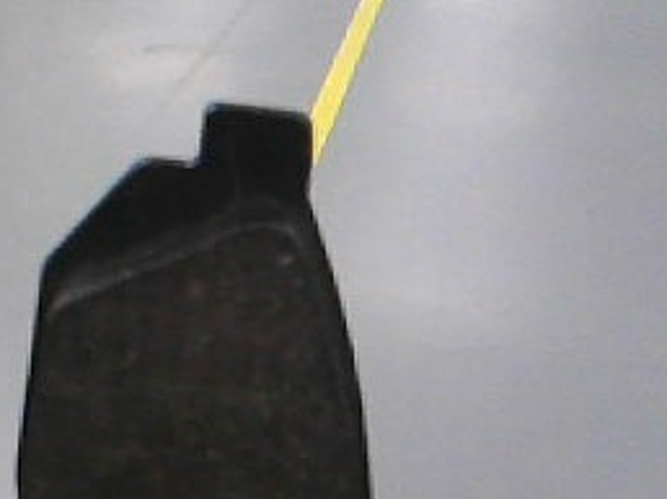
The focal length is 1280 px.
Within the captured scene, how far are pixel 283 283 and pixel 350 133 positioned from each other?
2.651 meters

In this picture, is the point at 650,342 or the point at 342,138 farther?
the point at 342,138

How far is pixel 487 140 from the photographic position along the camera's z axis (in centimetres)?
273.2

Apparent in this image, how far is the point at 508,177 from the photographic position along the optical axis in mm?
2588

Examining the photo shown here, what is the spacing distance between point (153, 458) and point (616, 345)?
6.592 feet

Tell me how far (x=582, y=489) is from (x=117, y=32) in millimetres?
1965

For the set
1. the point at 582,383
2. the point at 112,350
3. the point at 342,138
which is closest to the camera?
the point at 112,350

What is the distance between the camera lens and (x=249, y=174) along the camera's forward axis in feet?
0.396

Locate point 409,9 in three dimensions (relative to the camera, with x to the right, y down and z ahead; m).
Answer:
(0.195, -0.634, 3.455)

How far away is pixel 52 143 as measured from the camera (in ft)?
8.743

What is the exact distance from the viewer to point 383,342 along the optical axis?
2.044 m

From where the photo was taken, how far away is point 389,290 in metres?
2.187

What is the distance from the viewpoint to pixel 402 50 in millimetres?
3188

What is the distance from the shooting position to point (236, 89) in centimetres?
294.3

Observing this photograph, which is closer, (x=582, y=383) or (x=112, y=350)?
(x=112, y=350)

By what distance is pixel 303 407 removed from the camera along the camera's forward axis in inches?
4.54

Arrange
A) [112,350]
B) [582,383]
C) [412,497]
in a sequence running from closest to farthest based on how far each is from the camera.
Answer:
[112,350], [412,497], [582,383]

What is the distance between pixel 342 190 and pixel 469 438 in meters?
0.797

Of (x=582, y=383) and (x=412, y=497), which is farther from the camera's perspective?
(x=582, y=383)

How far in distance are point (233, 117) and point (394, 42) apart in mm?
3158

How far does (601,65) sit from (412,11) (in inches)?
21.86

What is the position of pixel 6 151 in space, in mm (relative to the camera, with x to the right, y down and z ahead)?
(-686, -208, 2636)

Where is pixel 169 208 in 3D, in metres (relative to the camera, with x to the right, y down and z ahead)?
(-0.015, -0.004, 0.118)
